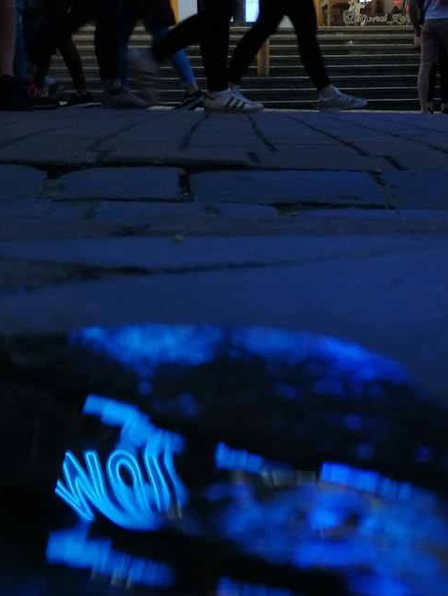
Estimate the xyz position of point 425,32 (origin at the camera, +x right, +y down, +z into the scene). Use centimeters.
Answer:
(150, -198, 787)

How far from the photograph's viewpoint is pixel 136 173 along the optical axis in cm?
273

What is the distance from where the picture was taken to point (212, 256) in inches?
63.7

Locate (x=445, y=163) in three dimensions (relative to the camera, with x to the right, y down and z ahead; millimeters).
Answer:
(607, -367, 2914)

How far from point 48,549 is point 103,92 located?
535 centimetres

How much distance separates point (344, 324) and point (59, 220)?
96 centimetres

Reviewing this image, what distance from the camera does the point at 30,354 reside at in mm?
1109

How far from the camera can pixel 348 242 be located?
1712mm

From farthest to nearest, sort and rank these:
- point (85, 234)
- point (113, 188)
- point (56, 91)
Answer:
1. point (56, 91)
2. point (113, 188)
3. point (85, 234)

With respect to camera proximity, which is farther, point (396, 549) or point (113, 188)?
point (113, 188)

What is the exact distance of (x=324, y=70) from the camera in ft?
19.1

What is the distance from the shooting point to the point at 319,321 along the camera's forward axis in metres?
1.25

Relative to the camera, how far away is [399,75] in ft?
45.8

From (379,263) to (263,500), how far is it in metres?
0.83

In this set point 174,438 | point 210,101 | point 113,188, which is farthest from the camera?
point 210,101

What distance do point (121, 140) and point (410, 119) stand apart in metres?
2.12

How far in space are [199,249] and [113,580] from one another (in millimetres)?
1064

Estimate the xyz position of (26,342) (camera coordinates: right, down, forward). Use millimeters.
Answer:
(-207, 46, 1154)

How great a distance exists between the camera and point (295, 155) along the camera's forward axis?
305 centimetres

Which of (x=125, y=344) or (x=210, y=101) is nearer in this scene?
(x=125, y=344)

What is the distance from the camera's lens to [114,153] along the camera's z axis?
297 centimetres

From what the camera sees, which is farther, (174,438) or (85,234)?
(85,234)

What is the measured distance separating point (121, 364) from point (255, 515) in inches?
14.8
